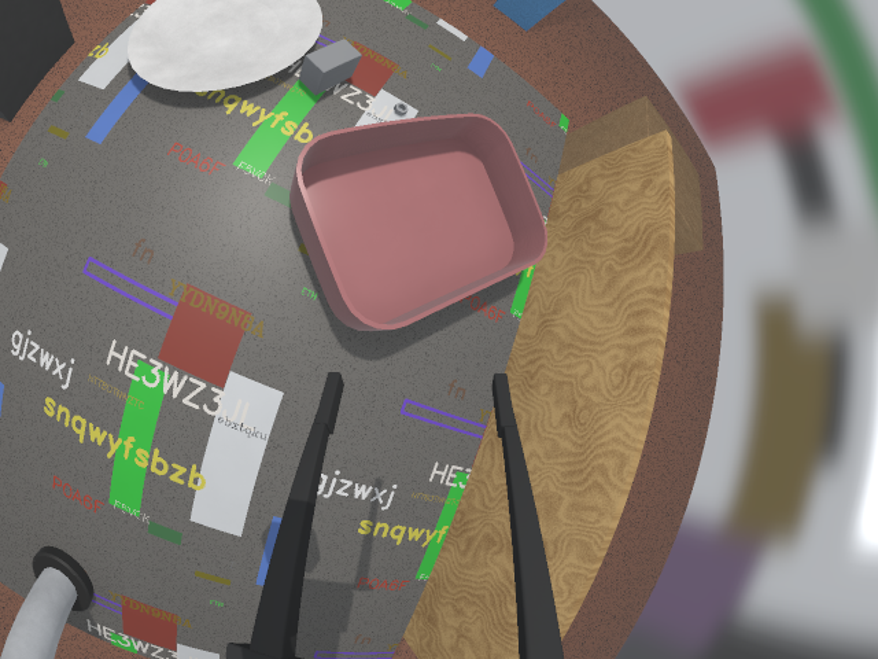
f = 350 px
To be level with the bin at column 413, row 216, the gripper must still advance 29.3 centimeters.
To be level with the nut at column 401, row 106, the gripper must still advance 39.4 centimeters.
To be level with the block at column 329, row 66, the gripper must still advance 32.9 centimeters.
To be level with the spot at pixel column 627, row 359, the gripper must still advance 20.4 centimeters.
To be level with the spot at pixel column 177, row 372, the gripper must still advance 8.0 centimeters.
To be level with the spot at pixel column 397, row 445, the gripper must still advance 10.4 centimeters.
